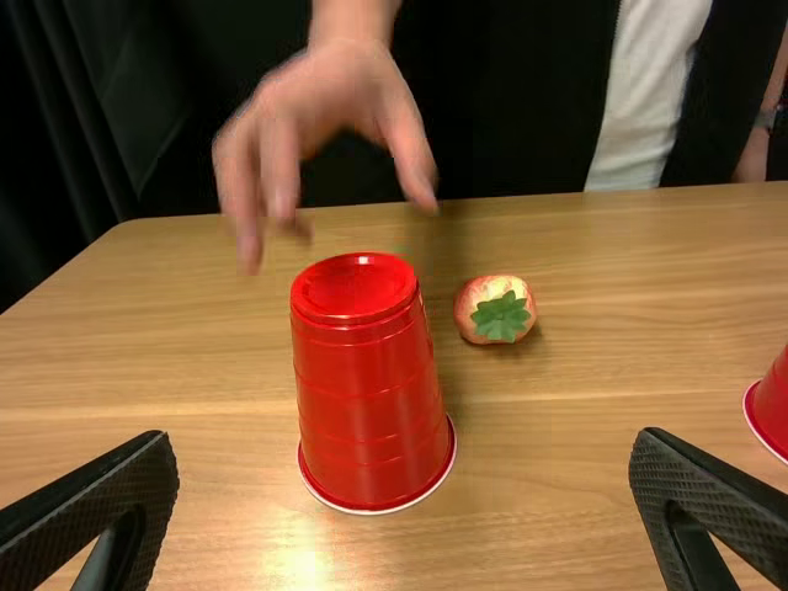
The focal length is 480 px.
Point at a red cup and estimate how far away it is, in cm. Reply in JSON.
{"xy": [378, 446], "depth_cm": 23.4}
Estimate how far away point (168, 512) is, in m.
0.079
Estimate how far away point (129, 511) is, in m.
0.068
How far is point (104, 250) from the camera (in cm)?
55.7
